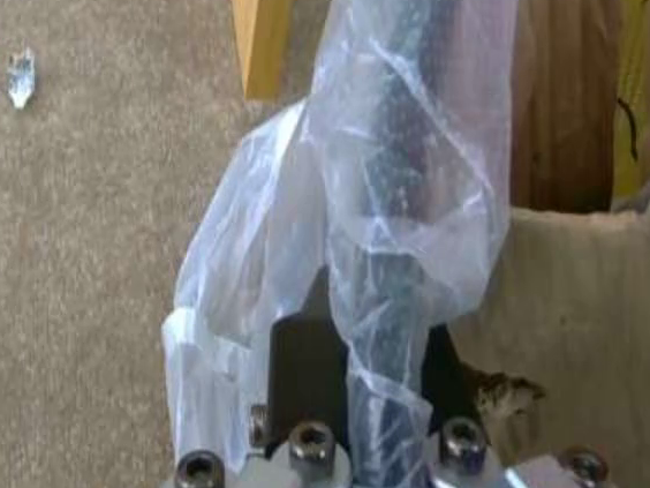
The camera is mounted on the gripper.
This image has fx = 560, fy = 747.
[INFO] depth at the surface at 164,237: 0.387 meters
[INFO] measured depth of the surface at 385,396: 0.103 meters
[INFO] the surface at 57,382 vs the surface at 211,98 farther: the surface at 211,98
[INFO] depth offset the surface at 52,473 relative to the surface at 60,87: -0.097 meters
